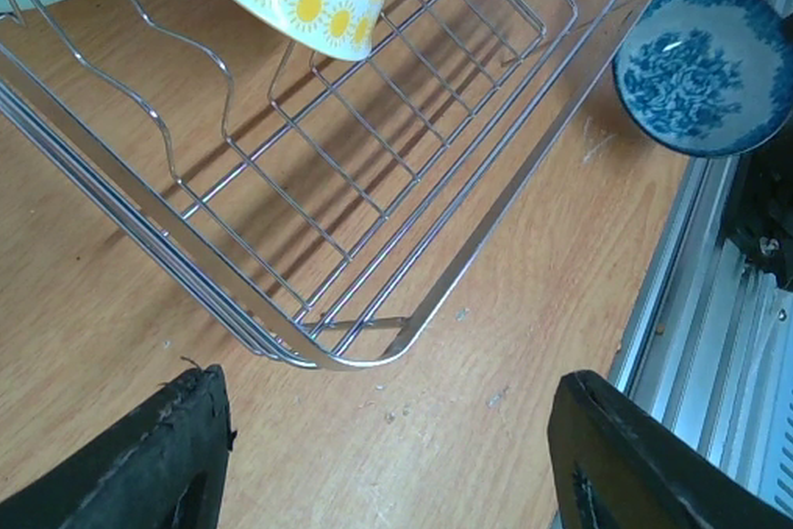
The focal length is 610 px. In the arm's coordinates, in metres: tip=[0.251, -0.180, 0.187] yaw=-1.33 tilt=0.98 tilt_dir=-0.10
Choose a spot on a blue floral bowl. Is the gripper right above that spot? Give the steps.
Blue floral bowl: at (707, 66)
Going straight down, the gripper lands at: (189, 446)
Error right in the image ≈ 0.301 m
Error up in the image ≈ 0.246 m
Image right, in the arm's axes = (cos(yaw), sin(yaw)) = (cos(-1.33), sin(-1.33)) = (0.238, -0.971)
Image up, in the arm's axes = (-sin(yaw), cos(yaw)) = (0.971, 0.238)
Move = error right × image right + error up × image up = 0.301 × (0.238, -0.971) + 0.246 × (0.971, 0.238) = (0.311, -0.234) m
Goal = tip + move = (0.251, -0.180) + (0.311, -0.234) = (0.562, -0.414) m
Length of the move = √(0.311² + (-0.234)²) = 0.389 m
Lined up (within 0.02 m)? 0.389 ≥ 0.02, so no
